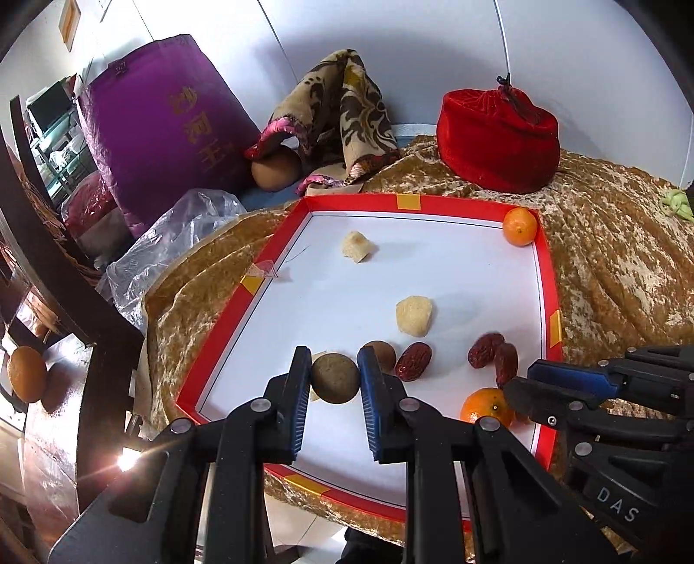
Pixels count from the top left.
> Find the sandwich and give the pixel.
sandwich not visible
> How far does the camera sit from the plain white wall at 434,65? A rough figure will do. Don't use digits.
twenty-eight centimetres
